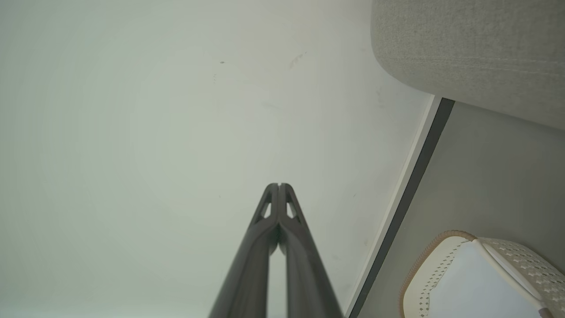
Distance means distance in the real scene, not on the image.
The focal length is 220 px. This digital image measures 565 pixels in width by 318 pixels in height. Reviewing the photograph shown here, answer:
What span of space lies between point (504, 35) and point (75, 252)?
1087 millimetres

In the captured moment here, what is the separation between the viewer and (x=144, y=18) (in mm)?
427

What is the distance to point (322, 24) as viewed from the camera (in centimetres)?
45.6

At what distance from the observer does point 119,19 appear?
42.2cm

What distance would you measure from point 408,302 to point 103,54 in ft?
2.96

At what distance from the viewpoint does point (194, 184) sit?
61.9 cm

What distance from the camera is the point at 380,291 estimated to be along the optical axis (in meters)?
0.83

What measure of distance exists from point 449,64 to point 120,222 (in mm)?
846

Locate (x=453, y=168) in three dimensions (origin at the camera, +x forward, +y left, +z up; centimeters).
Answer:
(54.6, -46.2, 1.9)

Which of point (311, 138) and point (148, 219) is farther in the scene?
point (148, 219)

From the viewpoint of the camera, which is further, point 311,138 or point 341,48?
point 311,138

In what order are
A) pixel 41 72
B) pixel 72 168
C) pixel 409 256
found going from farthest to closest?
pixel 409 256 > pixel 72 168 > pixel 41 72

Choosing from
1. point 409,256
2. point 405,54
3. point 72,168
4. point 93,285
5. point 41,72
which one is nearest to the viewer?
point 405,54

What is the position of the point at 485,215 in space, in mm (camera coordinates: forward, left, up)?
(457, -466, -91)

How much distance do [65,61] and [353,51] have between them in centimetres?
64.2

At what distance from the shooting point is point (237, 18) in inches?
17.40

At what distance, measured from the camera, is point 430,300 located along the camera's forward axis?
1.628 ft

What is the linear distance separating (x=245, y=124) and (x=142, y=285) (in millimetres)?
743

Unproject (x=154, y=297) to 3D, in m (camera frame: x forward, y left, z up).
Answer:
(0.840, 0.500, -0.490)

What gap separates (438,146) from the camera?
0.60m

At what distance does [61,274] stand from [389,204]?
1.19 meters

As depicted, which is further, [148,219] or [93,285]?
[93,285]

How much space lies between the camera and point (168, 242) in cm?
71.3
